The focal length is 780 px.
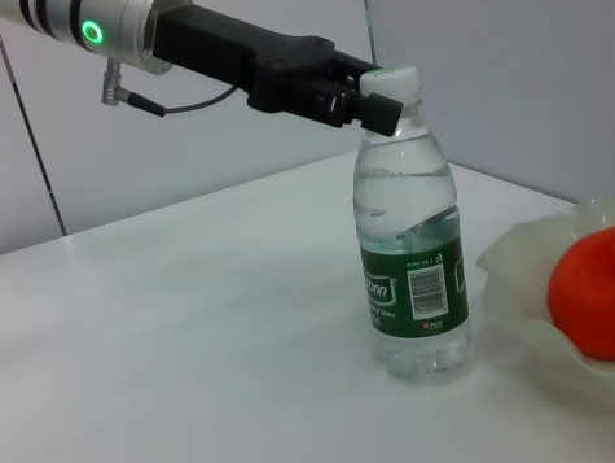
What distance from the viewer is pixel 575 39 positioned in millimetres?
636

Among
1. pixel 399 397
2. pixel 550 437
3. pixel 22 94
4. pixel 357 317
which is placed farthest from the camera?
pixel 22 94

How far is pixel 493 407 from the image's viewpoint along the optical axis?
44.2 cm

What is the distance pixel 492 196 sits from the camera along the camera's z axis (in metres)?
0.749

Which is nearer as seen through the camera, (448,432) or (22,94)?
(448,432)

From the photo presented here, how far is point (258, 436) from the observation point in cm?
45.6

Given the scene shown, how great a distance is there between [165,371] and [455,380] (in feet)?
0.668

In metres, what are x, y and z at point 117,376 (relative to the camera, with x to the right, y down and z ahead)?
(-0.134, 0.103, 0.553)

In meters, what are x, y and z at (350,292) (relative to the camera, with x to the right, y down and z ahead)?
(0.034, 0.048, 0.614)

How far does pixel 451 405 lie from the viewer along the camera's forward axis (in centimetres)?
45.1

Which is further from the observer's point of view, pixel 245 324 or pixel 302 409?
pixel 245 324

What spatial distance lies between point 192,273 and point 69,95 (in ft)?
0.893

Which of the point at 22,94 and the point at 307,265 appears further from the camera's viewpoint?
the point at 22,94

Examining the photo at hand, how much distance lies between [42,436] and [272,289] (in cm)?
21.9

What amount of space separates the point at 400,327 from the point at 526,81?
1.138ft

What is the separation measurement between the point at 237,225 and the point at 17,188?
24.8 centimetres

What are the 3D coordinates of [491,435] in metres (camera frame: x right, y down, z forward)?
(0.099, 0.109, 0.420)

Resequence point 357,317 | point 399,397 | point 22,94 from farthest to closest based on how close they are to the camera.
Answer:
point 22,94
point 357,317
point 399,397

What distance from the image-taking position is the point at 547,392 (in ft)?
1.467

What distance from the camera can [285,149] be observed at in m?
0.953

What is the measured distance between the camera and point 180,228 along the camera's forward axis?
824mm

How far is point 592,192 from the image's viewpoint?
2.200ft

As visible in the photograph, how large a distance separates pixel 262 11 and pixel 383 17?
0.140 metres
